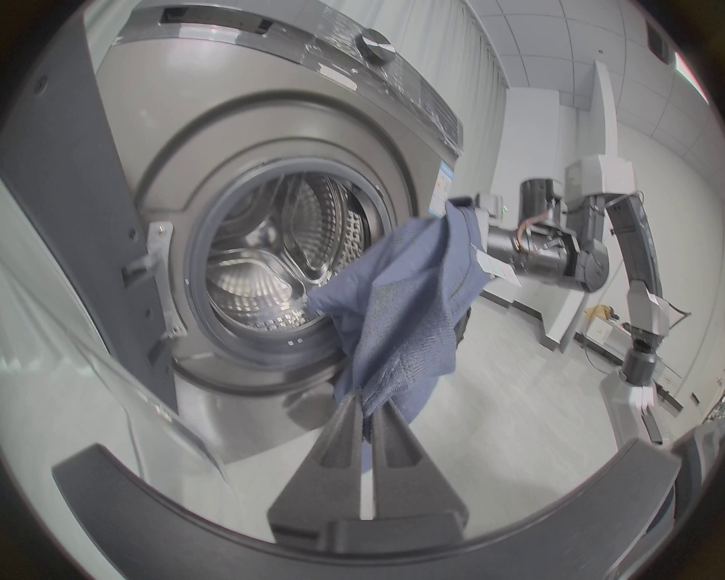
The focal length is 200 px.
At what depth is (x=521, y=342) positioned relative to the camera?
1.291 metres

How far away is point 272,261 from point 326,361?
0.315 meters

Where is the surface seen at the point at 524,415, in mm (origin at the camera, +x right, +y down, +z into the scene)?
(717, 555, 611)

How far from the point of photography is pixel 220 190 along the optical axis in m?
0.153

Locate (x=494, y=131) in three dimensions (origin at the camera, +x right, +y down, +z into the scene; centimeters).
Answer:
(143.2, -170.6, 149.7)

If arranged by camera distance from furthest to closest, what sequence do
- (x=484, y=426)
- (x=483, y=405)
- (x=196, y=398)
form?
(x=483, y=405)
(x=484, y=426)
(x=196, y=398)

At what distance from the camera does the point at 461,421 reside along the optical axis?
58.2cm

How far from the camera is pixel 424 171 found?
0.316 metres

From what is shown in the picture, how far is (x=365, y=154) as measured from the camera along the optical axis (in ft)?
0.792

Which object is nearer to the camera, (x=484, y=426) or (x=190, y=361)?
(x=190, y=361)

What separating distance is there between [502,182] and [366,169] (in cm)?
249.7

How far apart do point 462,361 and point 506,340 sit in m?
0.684

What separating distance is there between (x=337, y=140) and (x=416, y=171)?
0.528ft

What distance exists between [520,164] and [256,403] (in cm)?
290.7

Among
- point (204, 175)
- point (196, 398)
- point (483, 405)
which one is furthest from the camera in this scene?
point (483, 405)

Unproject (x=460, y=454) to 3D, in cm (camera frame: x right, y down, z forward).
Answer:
(30.7, 51.4, 45.9)

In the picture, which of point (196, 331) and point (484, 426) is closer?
point (196, 331)

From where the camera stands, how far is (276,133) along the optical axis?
16.4 cm

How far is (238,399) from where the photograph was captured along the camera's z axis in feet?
0.840

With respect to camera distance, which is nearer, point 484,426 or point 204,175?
point 204,175

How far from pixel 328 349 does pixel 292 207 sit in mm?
369

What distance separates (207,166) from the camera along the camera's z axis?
0.449ft

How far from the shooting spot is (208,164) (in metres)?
0.136
